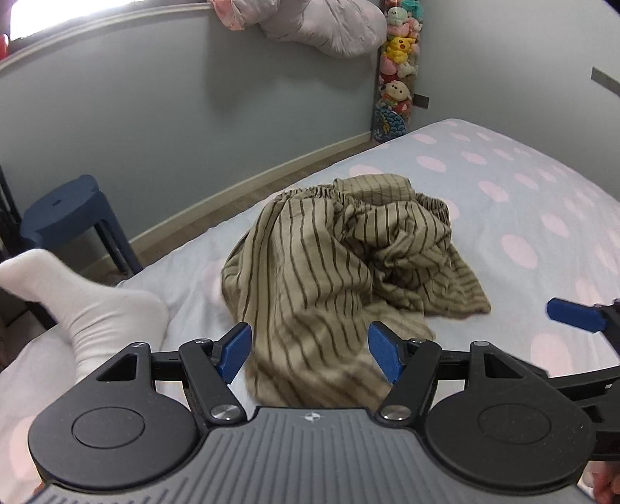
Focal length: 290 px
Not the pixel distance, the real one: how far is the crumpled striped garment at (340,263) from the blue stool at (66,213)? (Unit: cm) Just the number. 68.2
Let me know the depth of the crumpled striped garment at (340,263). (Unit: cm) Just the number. 23.7
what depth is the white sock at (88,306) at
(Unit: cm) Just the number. 22.8
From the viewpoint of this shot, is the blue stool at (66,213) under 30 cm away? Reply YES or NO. NO.
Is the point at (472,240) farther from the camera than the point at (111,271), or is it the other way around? point at (111,271)
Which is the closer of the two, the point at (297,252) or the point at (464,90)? point at (297,252)
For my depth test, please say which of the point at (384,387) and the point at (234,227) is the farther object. point at (234,227)
